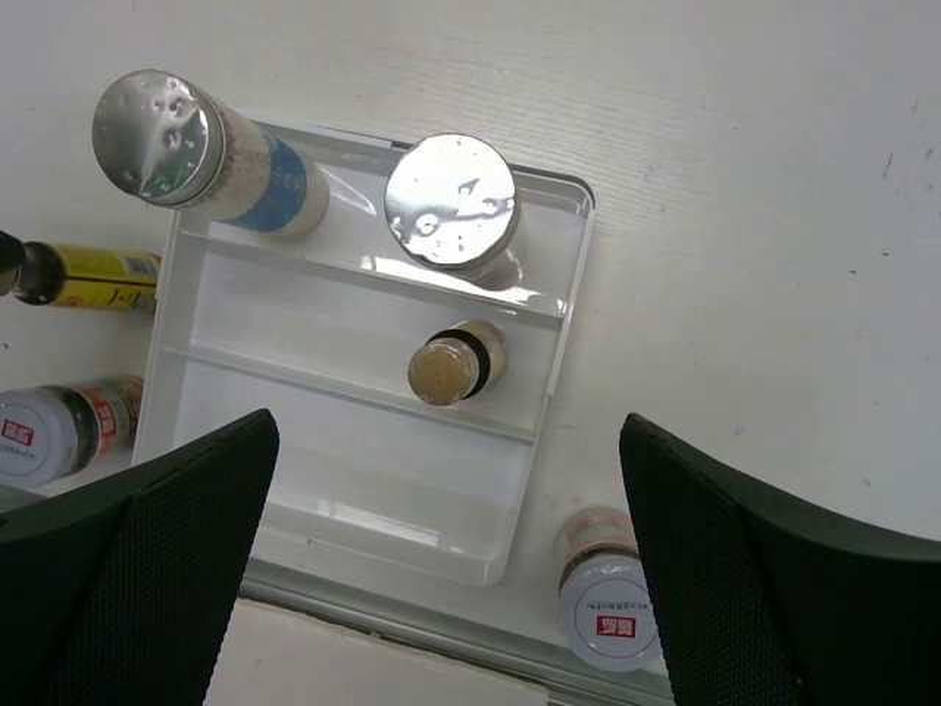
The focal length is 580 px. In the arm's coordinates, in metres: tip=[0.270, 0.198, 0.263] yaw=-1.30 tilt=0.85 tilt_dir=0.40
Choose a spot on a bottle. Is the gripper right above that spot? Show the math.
Bottle: at (47, 275)
Going straight down, the gripper lands at: (513, 369)
Gap right in the image ≈ -0.257 m
Gap up in the image ≈ 0.055 m
Image right, in the arm's axes = (cos(yaw), sin(yaw)) = (cos(-1.30), sin(-1.30)) = (0.267, -0.964)
Image up, in the arm's axes = (-sin(yaw), cos(yaw)) = (0.964, 0.267)
Move = gap right × image right + gap up × image up = -0.257 × (0.267, -0.964) + 0.055 × (0.964, 0.267) = (-0.016, 0.262) m
New position = tip + move = (0.270, 0.198) + (-0.016, 0.262) = (0.254, 0.460) m
Length of the move = √((-0.016)² + 0.262²) = 0.262 m
Lined up (within 0.02 m)? 0.262 ≥ 0.02, so no
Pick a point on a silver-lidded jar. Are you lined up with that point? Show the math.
Silver-lidded jar: at (452, 194)
Going straight down, the gripper lands at: (513, 369)
Gap right in the image ≈ -0.017 m
Gap up in the image ≈ 0.082 m
Image right, in the arm's axes = (cos(yaw), sin(yaw)) = (cos(-1.30), sin(-1.30)) = (0.267, -0.964)
Image up, in the arm's axes = (-sin(yaw), cos(yaw)) = (0.964, 0.267)
Move = gap right × image right + gap up × image up = -0.017 × (0.267, -0.964) + 0.082 × (0.964, 0.267) = (0.075, 0.038) m
New position = tip + move = (0.270, 0.198) + (0.075, 0.038) = (0.345, 0.236) m
Length of the move = √(0.075² + 0.038²) = 0.084 m
Lined up (within 0.02 m)? 0.084 ≥ 0.02, so no
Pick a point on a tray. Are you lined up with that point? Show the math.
Tray: at (305, 330)
Going straight down, the gripper lands at: (513, 369)
Gap right in the image ≈ -0.149 m
Gap up in the image ≈ 0.026 m
Image right, in the arm's axes = (cos(yaw), sin(yaw)) = (cos(-1.30), sin(-1.30)) = (0.267, -0.964)
Image up, in the arm's axes = (-sin(yaw), cos(yaw)) = (0.964, 0.267)
Move = gap right × image right + gap up × image up = -0.149 × (0.267, -0.964) + 0.026 × (0.964, 0.267) = (-0.015, 0.151) m
New position = tip + move = (0.270, 0.198) + (-0.015, 0.151) = (0.255, 0.349) m
Length of the move = √((-0.015)² + 0.151²) = 0.152 m
Lined up (within 0.02 m)? 0.152 ≥ 0.02, so no
